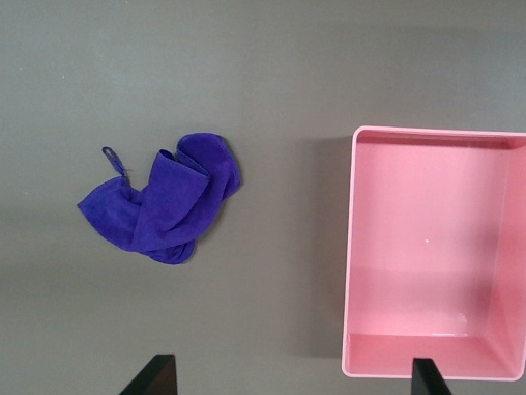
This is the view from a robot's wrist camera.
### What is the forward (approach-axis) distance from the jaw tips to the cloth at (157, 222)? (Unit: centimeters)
around 38.6 centimeters

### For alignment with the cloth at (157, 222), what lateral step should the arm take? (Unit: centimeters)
21.2 centimeters to the left

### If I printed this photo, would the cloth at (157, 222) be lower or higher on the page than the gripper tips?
higher

